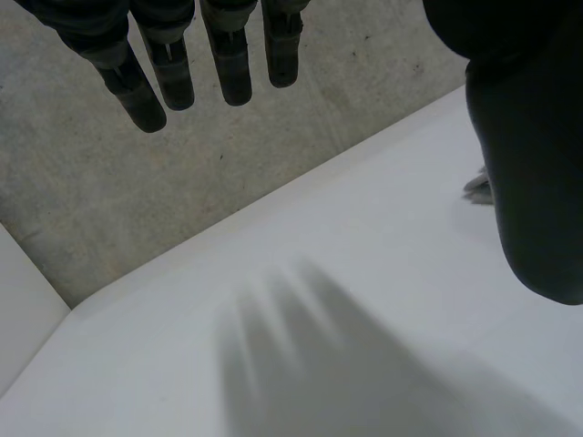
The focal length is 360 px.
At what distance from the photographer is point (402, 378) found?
176mm

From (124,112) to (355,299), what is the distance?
1.708ft

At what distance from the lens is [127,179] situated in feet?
1.990

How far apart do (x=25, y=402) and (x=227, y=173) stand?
1.392 ft

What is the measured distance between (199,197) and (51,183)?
236mm

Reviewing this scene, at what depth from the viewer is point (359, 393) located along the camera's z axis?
180mm

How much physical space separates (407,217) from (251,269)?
167mm

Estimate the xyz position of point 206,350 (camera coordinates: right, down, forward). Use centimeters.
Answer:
(-6.8, 10.1, 28.0)

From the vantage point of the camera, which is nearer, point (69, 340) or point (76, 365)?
point (76, 365)

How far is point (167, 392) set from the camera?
0.251 m

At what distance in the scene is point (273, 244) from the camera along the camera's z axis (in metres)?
0.418

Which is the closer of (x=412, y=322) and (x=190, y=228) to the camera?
(x=412, y=322)

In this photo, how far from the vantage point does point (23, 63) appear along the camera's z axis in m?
0.540

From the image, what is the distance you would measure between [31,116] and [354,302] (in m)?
0.590

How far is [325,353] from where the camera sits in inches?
8.50

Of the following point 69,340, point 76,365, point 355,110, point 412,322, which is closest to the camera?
point 412,322

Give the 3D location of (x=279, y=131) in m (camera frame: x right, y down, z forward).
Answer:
(-0.024, -0.165, 0.655)

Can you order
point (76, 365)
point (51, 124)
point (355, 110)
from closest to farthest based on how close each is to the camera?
point (76, 365) → point (51, 124) → point (355, 110)

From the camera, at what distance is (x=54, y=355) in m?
0.432

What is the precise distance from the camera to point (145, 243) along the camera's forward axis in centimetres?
63.3

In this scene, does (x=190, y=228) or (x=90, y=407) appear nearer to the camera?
(x=90, y=407)

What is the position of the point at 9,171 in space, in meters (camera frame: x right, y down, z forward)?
(-0.449, -0.079, 0.562)

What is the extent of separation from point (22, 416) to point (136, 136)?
422 millimetres
